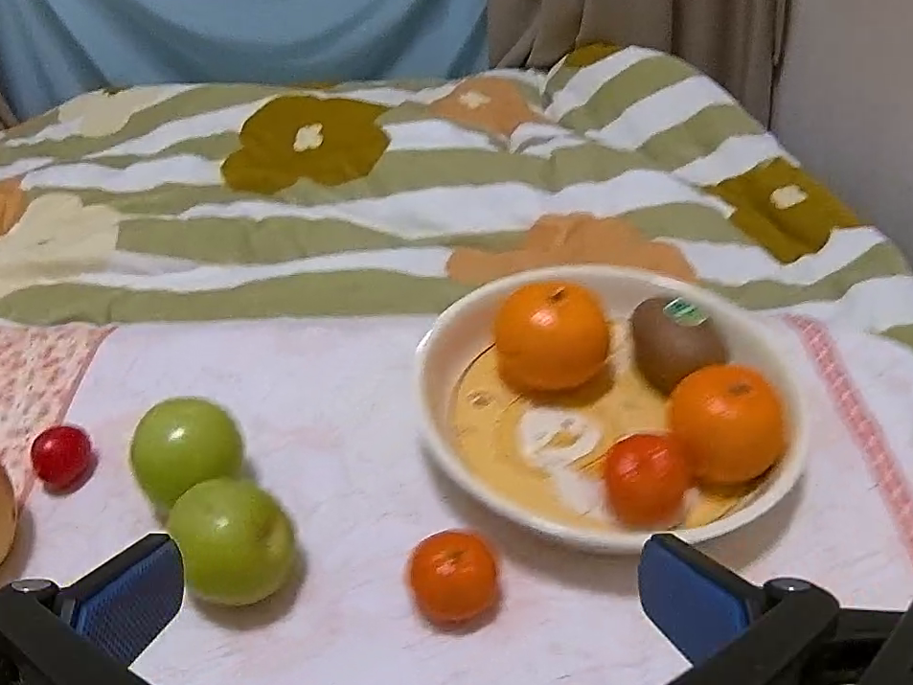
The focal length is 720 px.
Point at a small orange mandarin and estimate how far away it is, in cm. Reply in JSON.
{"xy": [454, 575], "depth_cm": 26.9}
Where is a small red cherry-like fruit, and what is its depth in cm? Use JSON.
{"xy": [62, 455], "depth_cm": 33.7}
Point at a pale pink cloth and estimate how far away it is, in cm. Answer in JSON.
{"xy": [355, 377], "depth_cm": 40.2}
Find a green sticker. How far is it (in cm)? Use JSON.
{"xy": [682, 311], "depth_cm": 35.8}
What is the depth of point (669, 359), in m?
0.352
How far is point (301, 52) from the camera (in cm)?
147.2
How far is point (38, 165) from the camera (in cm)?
113.4
